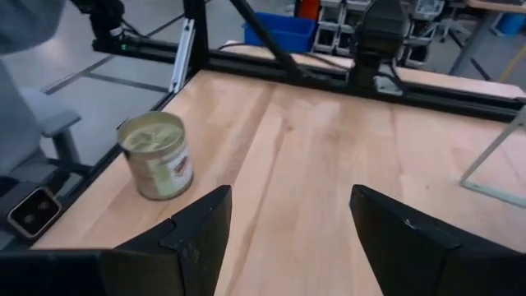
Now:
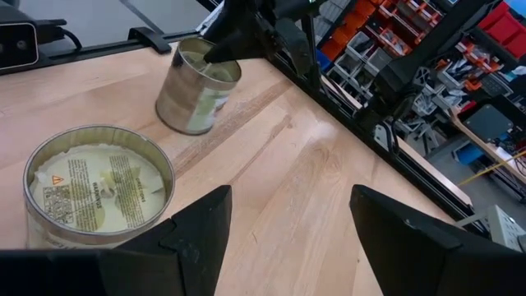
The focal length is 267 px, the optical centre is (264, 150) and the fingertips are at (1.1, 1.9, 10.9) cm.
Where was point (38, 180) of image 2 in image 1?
out of view
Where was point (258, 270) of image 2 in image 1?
[311, 286]
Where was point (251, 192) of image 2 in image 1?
[277, 216]
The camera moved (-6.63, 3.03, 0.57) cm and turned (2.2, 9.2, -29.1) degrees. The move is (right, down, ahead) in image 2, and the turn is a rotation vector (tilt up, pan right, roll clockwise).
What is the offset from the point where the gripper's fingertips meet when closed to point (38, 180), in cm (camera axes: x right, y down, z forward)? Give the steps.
Same point in image 1: out of view, so can't triangulate
Estimated depth: about 14.9 cm
Right of the camera: about -12.8 cm
Down from the camera: about 1.7 cm
From the fingertips = (right, down, depth) - fingertips = (-12.8, 1.7, 14.9) - (1.1, 1.9, 10.9) = (-13.9, -0.2, 4.0) cm
Would the fingertips close on that exact spot? no
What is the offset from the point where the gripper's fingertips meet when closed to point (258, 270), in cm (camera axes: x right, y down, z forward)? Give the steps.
Same point in image 1: (311, 286)
Lens distortion: small
Without the rotation = (311, 286) rotated by (-2.2, -9.2, 29.1) degrees = (194, 295)
Shift in x = 194 - 258 = -64 px
Pixels from centre = 194 - 264 = -70 px
Depth = (focal length * move right - pixels from centre * move ahead) / shift = (267 * (-6.63) - (-70) * 0.57) / (-64) = (-1770.21 - (-39.9)) / (-64) = -1730.31 / (-64) = 27.0 cm
Right of the camera = (x - centre x) * depth / focal length = (258 - 264) * 27.0 / 267 = -0.6 cm
Down from the camera = (y - centre y) * depth / focal length = (270 - 150) * 27.0 / 267 = 12.1 cm
From the fingertips = (right, down, depth) - fingertips = (-0.6, 12.1, 27.0) - (1.1, 1.9, 10.9) = (-1.7, 10.2, 16.1) cm
Would the fingertips close on that exact spot? no
